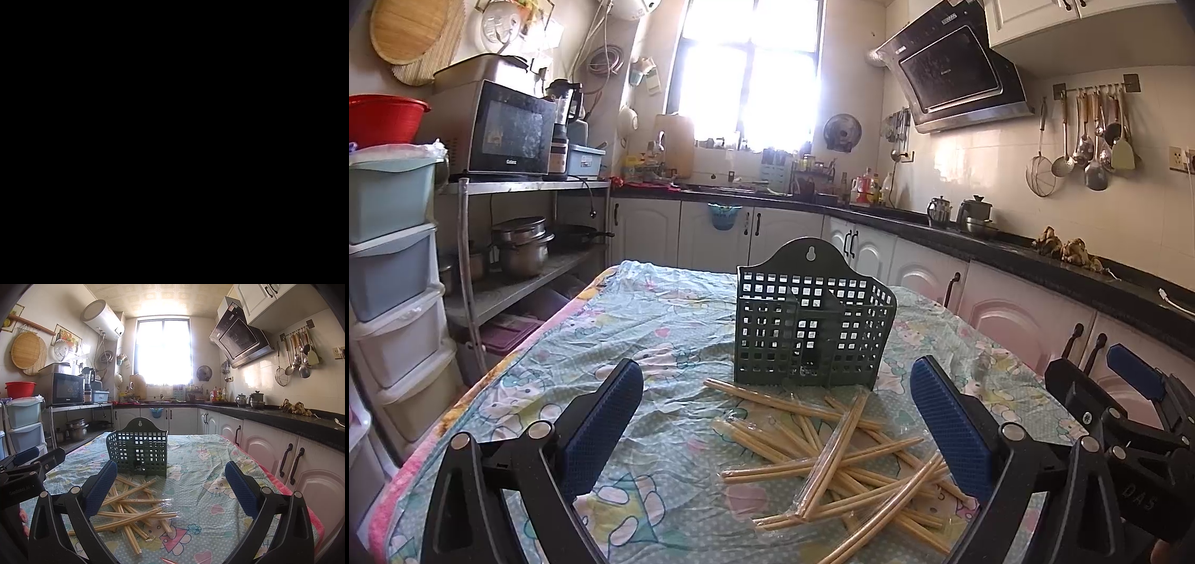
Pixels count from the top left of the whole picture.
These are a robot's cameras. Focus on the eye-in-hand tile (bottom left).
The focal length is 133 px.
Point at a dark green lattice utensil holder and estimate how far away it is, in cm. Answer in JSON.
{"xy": [140, 453], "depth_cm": 35.4}
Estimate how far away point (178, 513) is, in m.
0.219
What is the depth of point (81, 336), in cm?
120.8
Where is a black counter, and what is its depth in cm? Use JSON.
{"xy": [280, 417], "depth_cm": 33.3}
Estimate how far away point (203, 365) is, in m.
2.234
